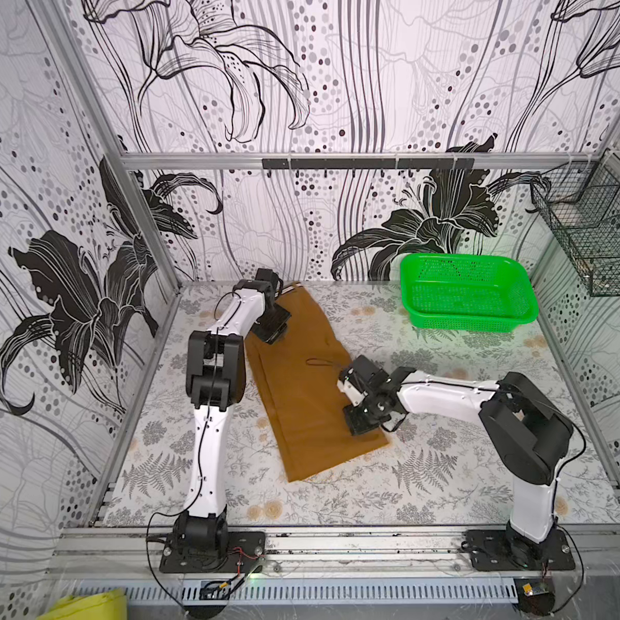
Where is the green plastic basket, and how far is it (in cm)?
(443, 292), 121.1 cm
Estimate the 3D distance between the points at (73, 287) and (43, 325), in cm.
10.1
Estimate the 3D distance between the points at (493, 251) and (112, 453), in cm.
121.4
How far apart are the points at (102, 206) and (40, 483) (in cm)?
60.4
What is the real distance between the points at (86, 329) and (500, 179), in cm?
108.5
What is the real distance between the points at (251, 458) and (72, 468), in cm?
37.8
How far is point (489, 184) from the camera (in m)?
1.021
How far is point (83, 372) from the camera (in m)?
0.835
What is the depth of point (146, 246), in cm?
110.8
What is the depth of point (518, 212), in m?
1.083
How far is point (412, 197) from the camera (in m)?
1.048
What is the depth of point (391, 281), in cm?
127.8
